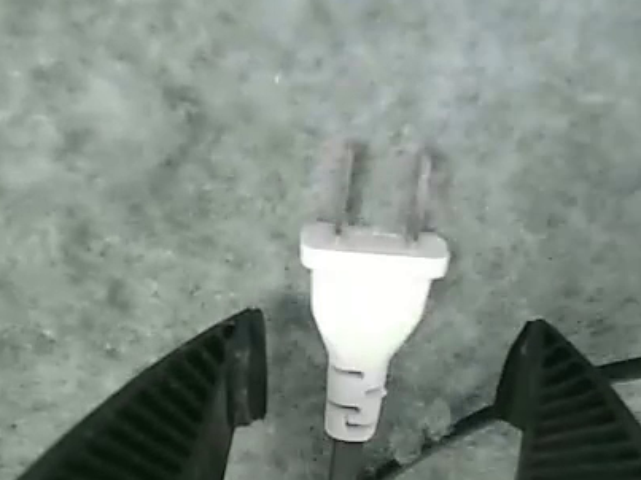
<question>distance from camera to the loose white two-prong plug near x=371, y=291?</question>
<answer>Looks like 11.9 centimeters.</answer>
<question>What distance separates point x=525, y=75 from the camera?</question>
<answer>Looks like 11.6 centimeters.</answer>
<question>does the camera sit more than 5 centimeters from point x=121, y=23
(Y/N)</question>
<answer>Y</answer>
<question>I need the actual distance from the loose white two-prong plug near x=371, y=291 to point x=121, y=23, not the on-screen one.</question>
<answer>5.8 centimeters</answer>
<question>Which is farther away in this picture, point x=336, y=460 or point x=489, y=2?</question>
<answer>Point x=336, y=460 is more distant.</answer>
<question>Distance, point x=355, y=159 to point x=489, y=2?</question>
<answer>approx 3.3 centimeters</answer>
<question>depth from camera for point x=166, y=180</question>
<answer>I'd estimate 12.3 centimeters.</answer>
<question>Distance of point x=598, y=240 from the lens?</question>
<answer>It's about 13.0 centimeters away.</answer>
